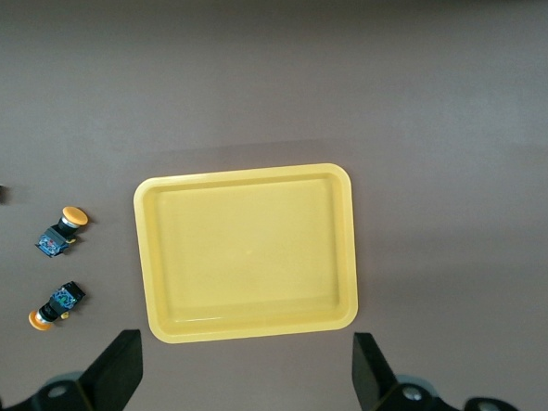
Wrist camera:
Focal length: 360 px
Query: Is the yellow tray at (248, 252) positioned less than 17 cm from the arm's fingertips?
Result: no
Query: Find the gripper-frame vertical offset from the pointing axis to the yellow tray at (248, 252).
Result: 6.0 cm down
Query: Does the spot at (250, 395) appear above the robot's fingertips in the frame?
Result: no
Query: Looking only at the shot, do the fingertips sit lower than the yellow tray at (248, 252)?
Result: yes
